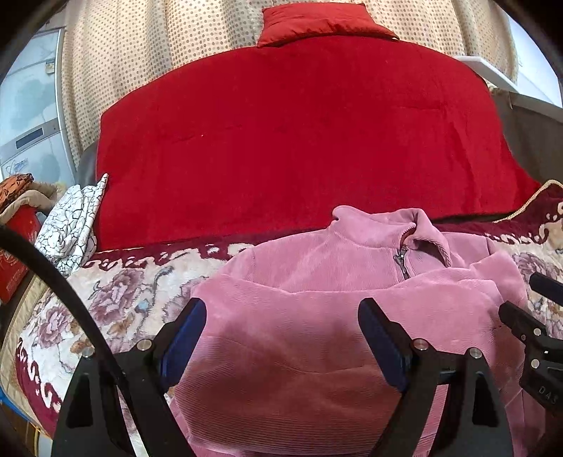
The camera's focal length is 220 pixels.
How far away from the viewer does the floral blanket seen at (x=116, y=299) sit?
Its depth is about 27.1 cm.
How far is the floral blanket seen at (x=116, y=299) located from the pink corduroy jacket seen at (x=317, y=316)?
Around 31.8 cm.
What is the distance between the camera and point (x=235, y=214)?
Depth: 41.9 cm.
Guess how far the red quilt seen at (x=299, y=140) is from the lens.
The camera is 40.2 cm from the red quilt seen at (x=299, y=140).
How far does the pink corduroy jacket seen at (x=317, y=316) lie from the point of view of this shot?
Somewhere near 17.4 cm.
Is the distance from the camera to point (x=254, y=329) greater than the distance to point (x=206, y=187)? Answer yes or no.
No.
